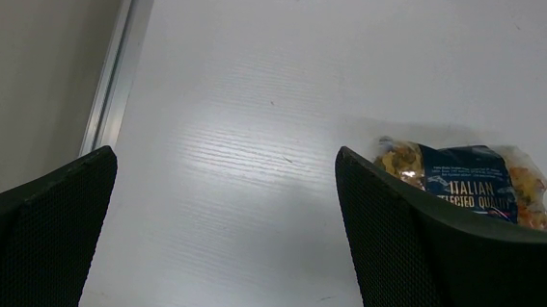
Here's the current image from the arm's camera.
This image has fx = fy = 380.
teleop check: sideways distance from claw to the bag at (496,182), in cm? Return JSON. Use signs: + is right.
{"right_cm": 19.7}

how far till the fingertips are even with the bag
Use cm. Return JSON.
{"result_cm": 5.4}

